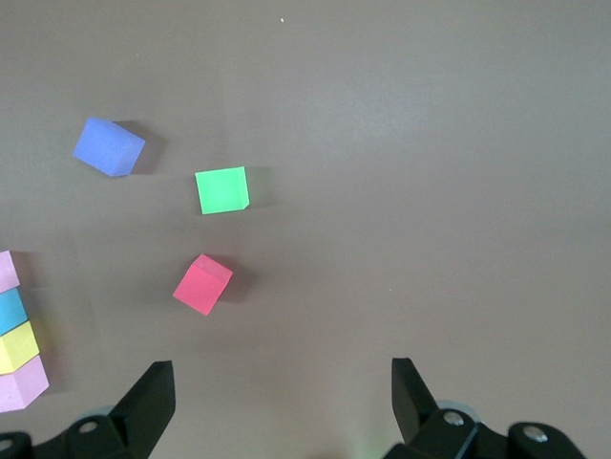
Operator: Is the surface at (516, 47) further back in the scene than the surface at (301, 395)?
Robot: no
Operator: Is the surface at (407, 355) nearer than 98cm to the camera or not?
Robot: yes
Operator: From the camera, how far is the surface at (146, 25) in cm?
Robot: About 53.5cm from the camera.
